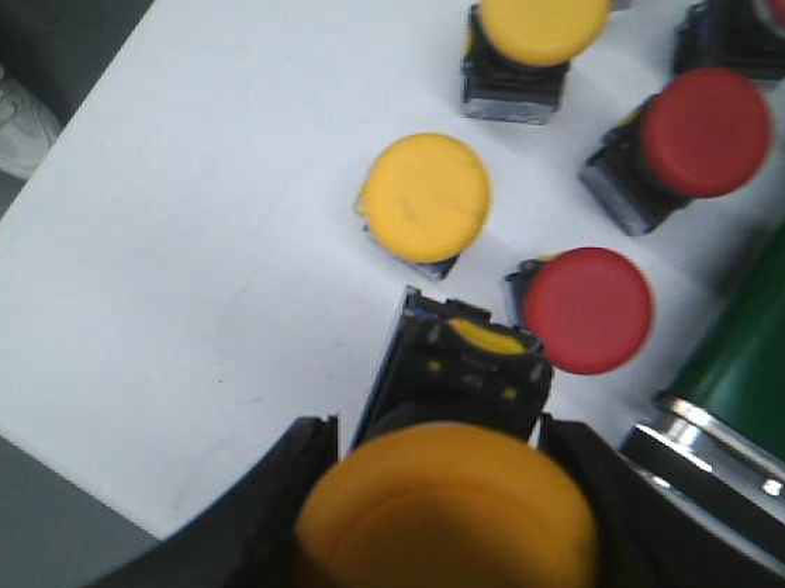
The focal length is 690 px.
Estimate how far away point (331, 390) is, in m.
0.28
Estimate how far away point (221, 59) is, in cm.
27.5
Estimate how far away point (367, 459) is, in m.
0.09
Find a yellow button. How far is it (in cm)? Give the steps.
Location: (426, 190)
Edges: (381, 243), (473, 152)
Size in the image = sqrt((473 - 381)^2 + (243 - 152)^2) = 129 px
True size: about 3.8 cm
Distance = focal length * true size / size in the image = 690 * 3.8 / 129 = 20.3 cm
